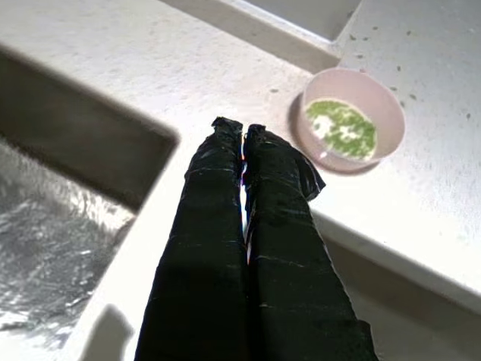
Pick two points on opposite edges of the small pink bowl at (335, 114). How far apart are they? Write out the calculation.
Physical size: about 12.0 cm
Endpoints: (303, 92), (392, 153)
Size in the image = sqrt((392 - 303)^2 + (153 - 92)^2) = 108 px
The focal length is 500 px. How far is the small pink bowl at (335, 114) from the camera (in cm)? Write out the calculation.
Depth = focal length * physical size / size in the image = 500 * 12.0 / 108 = 55.6 cm
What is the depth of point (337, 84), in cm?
56.5
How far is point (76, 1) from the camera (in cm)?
57.0
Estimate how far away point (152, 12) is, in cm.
58.5
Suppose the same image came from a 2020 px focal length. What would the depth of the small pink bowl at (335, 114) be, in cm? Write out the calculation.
Depth = focal length * physical size / size in the image = 2020 * 12.0 / 108 = 224.4 cm
